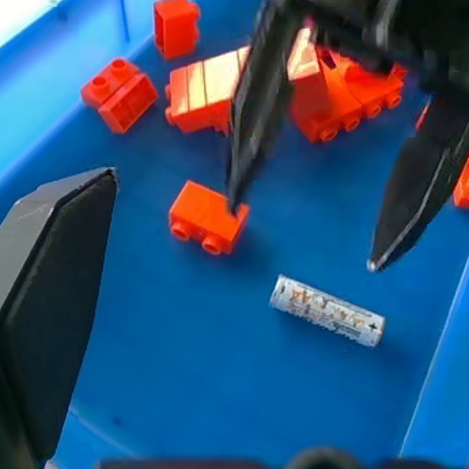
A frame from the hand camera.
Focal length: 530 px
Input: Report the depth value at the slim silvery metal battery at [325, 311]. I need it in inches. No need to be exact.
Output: 8 inches
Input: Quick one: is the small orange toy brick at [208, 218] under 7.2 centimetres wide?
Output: yep
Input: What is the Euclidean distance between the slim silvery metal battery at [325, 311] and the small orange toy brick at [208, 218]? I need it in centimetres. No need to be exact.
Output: 6 centimetres
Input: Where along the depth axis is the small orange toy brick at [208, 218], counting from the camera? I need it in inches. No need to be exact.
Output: 8 inches
